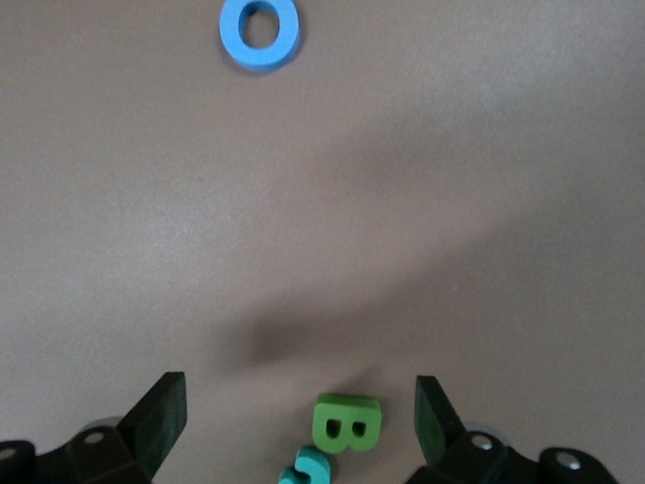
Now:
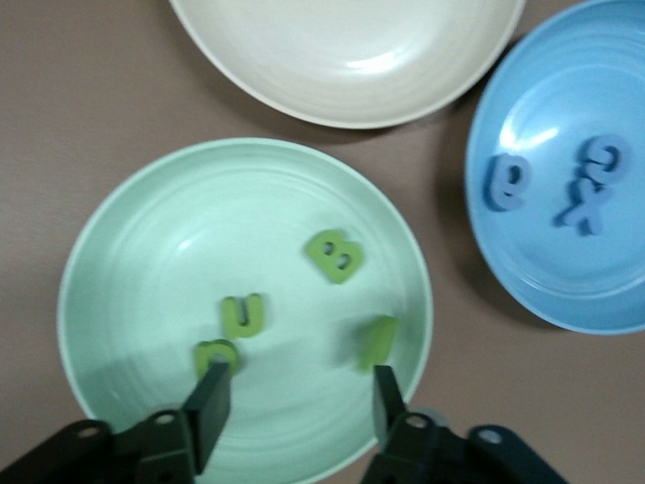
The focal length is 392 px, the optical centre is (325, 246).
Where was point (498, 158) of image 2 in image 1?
out of view
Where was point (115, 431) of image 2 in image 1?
on the gripper
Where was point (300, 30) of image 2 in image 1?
out of view
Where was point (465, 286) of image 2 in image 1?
out of view
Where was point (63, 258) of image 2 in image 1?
out of view
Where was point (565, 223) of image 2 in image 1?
out of view
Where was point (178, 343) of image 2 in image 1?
out of view
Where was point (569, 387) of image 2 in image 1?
out of view
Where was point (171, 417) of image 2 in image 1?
on the gripper
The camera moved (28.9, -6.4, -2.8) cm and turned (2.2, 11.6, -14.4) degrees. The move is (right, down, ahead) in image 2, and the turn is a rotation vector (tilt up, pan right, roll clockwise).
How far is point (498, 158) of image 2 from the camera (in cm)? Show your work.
Match in image 1: out of view, so can't triangulate
Depth ≈ 23.6 cm
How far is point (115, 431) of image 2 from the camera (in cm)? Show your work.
Match in image 1: it moves with the camera, so can't triangulate
Depth ≈ 20.9 cm
